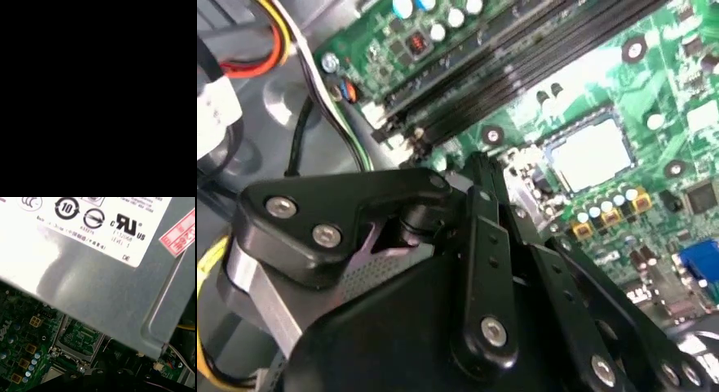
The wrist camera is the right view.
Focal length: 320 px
Does pixel (552, 44) lie farther from the camera than the cpu at (594, 156)?
No
Find the depth of pixel (399, 142). Round it. Tell me briefly.
The camera is 6 in from pixel (399, 142).
I'm wondering how far the cpu at (594, 156) is from pixel (399, 142). Round it. Tell me briefly.
4 in or so.
